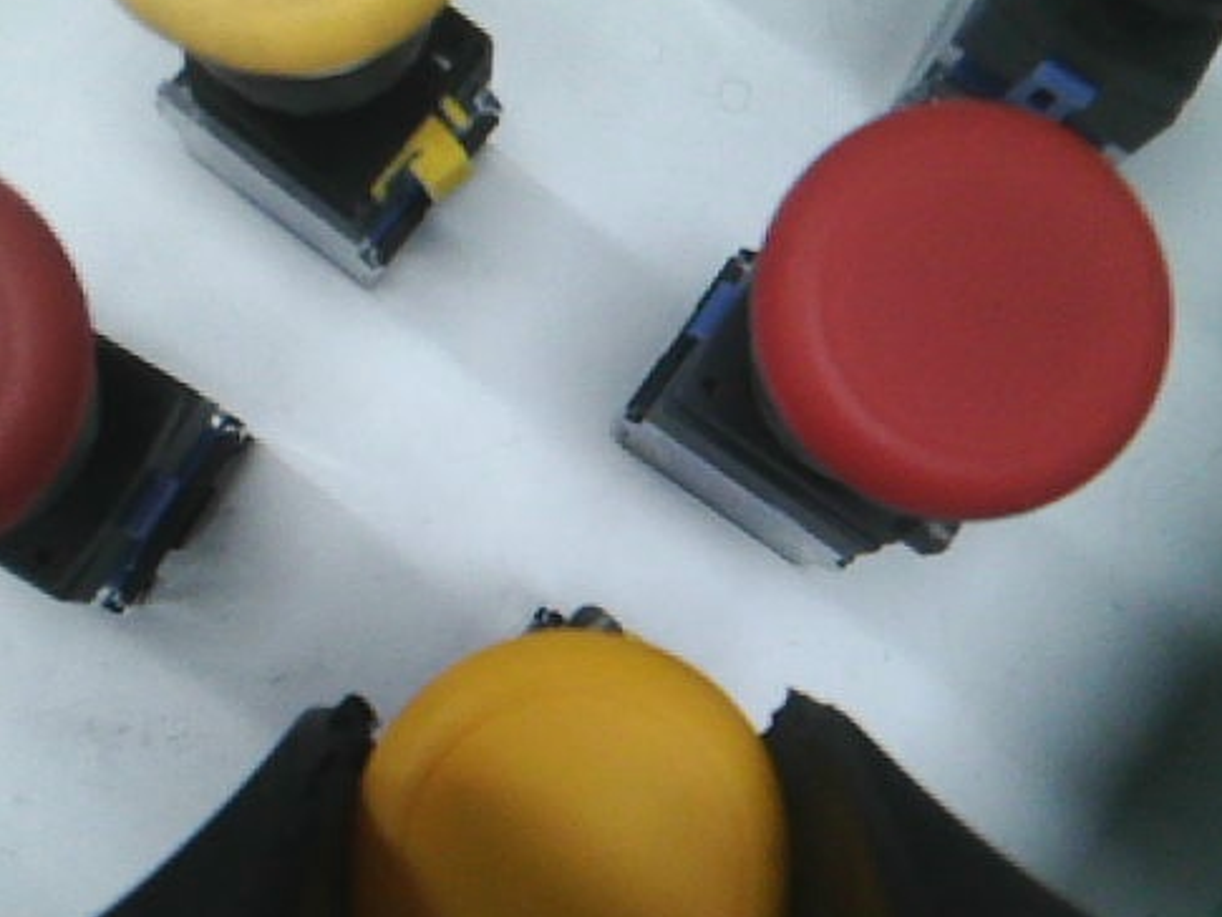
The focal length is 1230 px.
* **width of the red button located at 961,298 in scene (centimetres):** 3.7
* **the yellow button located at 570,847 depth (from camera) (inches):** 4.1
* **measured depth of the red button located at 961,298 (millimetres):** 110
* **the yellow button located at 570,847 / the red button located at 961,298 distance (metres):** 0.059
